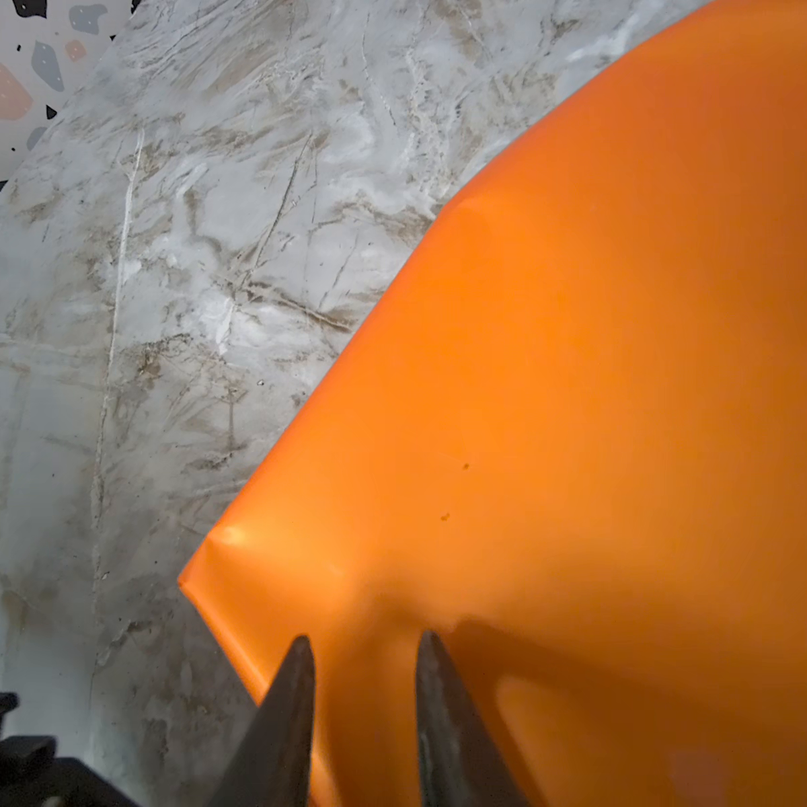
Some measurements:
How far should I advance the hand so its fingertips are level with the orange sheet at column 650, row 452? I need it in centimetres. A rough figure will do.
1 centimetre
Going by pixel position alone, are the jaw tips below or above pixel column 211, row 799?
above
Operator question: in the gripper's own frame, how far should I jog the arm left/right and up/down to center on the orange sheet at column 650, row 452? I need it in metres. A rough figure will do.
0.05 metres to the right; 0.04 metres up
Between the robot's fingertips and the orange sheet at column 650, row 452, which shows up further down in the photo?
the robot's fingertips
